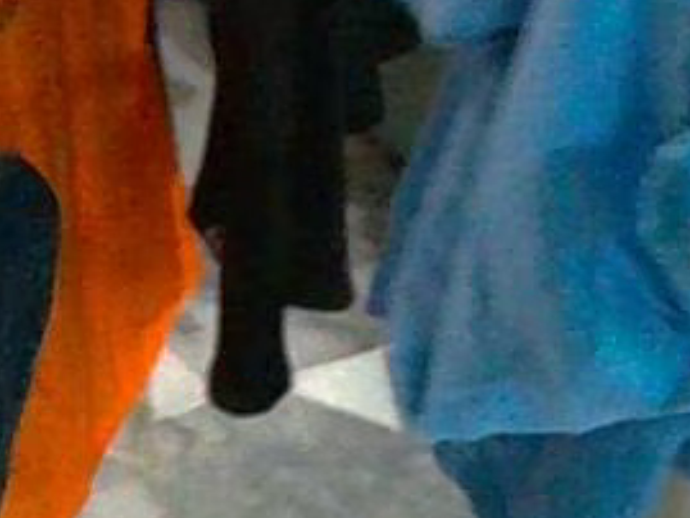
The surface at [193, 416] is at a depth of 98.2 cm.
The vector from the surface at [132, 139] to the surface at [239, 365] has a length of 15.7 cm.
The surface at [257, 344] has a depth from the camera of 65.5 cm.
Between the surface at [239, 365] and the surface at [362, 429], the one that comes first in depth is the surface at [239, 365].
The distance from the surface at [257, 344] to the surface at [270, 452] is 34.3 cm.
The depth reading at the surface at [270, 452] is 97.5 cm.
